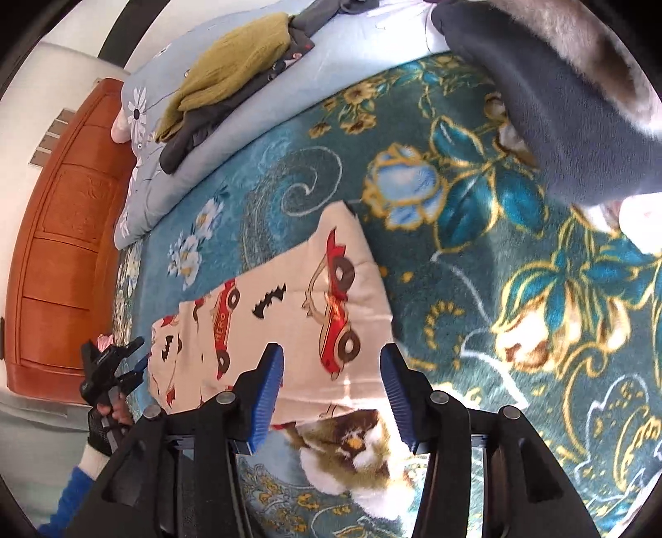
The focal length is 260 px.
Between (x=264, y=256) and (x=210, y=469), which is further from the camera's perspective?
(x=264, y=256)

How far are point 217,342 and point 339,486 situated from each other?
201mm

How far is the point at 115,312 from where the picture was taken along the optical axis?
78.8 centimetres

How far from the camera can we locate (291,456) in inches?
8.03

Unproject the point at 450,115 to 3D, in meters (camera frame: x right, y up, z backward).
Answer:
(0.107, 0.152, -0.172)

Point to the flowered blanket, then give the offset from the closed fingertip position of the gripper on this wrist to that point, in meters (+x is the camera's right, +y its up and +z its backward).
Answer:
[476,290], offset (0.093, 0.033, -0.016)

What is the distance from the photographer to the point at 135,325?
1.898 feet

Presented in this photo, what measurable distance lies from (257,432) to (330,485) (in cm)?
16.7

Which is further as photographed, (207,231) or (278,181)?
(207,231)

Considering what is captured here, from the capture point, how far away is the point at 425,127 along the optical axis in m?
0.186

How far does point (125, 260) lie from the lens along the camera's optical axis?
77.6cm

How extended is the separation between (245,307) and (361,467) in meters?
0.188

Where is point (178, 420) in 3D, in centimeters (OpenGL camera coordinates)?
(-5.4, -4.8, -6.9)

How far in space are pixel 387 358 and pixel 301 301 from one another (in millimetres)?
110

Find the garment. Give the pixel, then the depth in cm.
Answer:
(290, 315), 20.9 cm

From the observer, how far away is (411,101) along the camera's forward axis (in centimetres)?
19.7

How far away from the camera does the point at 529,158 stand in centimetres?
12.9

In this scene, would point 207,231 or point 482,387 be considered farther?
point 207,231

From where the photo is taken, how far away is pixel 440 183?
0.562 feet
